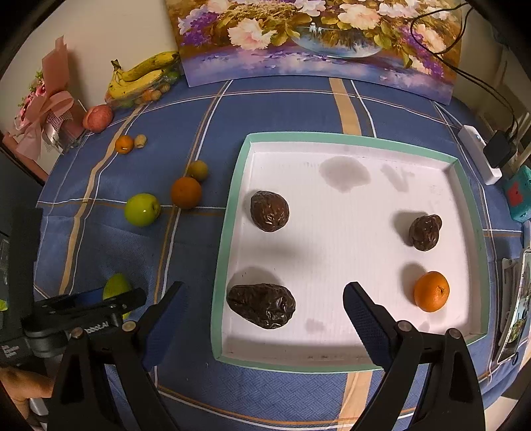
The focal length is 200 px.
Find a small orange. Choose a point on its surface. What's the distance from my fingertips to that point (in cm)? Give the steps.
Where the fingertips would meet: pixel (266, 283), depth ≈ 12.9 cm
Small orange: pixel (187, 192), depth ≈ 20.3 cm
Ahead = object depth - fingertip depth = 20.3 - 12.9 = 7.4 cm
Right of the fingertips ≈ -8.3 cm
Down from the fingertips ≈ -7.4 cm
Distance = √(ahead² + right² + down²) = √(7.4² + (-8.3)² + (-7.4)²) = 13.4 cm
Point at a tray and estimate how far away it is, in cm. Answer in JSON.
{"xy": [354, 193], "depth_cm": 20.2}
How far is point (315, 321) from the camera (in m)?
0.16
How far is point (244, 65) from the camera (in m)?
0.30
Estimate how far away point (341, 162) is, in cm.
21.8
